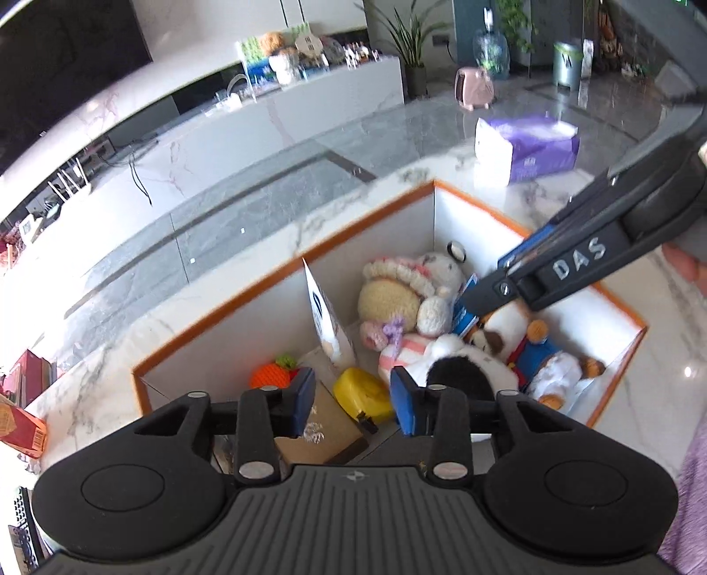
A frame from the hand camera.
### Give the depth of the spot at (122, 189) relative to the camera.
44.8 inches.

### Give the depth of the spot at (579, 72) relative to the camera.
65.8 inches.

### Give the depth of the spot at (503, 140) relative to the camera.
15.7 inches.

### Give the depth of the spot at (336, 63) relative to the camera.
56.4 inches.

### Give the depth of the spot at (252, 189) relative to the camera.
51.7 inches.

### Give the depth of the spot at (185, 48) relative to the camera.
42.0 inches.

